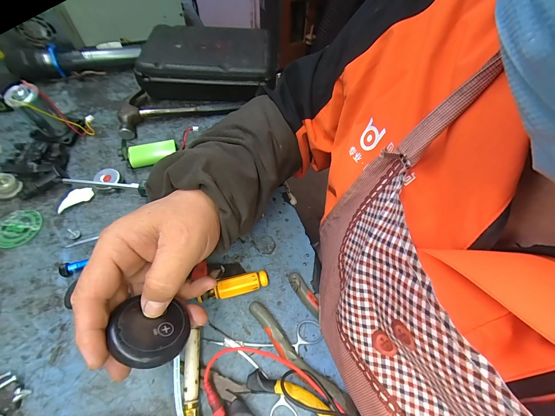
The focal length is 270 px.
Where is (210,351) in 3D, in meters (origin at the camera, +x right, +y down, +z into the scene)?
(-0.069, 0.149, 0.277)

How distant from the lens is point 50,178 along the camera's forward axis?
36.2cm

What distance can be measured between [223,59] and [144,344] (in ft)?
1.473

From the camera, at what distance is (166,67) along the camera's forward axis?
1.462ft

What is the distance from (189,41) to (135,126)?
195mm

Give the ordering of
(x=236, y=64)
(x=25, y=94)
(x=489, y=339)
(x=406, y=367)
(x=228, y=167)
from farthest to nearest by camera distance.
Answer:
(x=236, y=64), (x=25, y=94), (x=228, y=167), (x=406, y=367), (x=489, y=339)

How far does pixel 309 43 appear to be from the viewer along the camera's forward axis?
166.1cm

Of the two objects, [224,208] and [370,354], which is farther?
[224,208]

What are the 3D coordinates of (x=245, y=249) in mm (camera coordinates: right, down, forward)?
(-41, 54, 341)

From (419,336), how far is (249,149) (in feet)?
0.759

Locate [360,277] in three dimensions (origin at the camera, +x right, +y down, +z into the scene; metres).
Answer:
(0.055, 0.046, 0.178)

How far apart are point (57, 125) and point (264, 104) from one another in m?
0.322

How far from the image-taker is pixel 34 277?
1.006 feet

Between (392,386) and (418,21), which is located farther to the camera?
(418,21)

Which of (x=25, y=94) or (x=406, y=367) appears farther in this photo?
(x=25, y=94)

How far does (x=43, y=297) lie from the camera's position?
0.295m

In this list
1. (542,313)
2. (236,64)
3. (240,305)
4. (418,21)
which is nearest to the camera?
(542,313)

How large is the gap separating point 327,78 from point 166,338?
291 mm

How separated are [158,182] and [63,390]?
8.49 inches

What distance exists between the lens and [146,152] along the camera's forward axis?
1.303 feet

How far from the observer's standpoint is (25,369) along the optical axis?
0.260 m

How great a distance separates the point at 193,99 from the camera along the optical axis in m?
0.492

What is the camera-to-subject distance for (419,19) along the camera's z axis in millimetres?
197
